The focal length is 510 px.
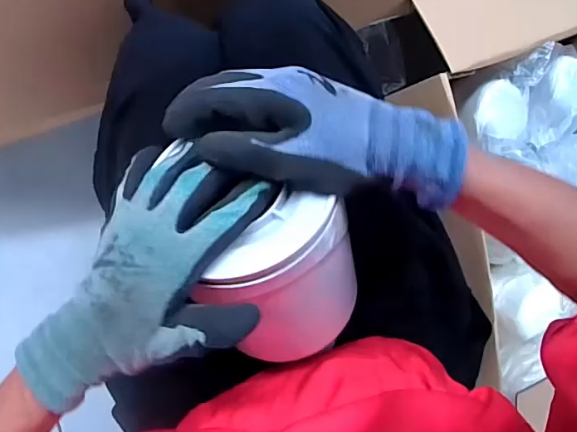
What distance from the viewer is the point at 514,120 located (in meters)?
0.584

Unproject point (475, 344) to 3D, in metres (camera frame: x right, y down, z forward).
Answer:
(0.197, 0.133, 0.488)

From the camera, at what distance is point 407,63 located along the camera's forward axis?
68.1 cm

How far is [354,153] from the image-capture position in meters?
0.283

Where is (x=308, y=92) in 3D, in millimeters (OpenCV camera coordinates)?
(13, -69, 284)

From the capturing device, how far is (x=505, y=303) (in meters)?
0.638

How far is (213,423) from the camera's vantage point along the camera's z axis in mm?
406

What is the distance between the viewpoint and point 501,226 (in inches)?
12.05

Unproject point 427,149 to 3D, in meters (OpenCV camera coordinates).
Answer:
(0.081, -0.035, 0.285)

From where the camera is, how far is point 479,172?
287mm

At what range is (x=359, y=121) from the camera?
0.281 m

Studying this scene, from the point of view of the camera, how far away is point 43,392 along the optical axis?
260 millimetres
